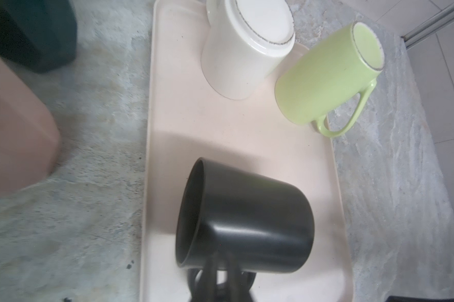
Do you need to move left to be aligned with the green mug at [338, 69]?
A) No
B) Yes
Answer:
A
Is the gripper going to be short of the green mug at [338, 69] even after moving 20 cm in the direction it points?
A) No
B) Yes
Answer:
A
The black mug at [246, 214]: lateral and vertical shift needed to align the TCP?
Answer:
Right by 1.8 cm, up by 0.5 cm
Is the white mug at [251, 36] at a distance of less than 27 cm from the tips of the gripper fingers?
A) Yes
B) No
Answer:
A
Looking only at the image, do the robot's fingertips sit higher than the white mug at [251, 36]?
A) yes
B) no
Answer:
B
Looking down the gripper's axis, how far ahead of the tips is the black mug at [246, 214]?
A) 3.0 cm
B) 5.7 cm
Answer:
A
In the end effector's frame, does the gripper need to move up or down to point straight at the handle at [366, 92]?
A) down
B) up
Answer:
B
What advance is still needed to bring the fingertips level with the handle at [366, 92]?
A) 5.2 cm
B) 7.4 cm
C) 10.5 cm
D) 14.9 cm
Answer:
D
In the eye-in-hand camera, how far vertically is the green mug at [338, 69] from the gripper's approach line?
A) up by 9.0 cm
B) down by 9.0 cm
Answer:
A
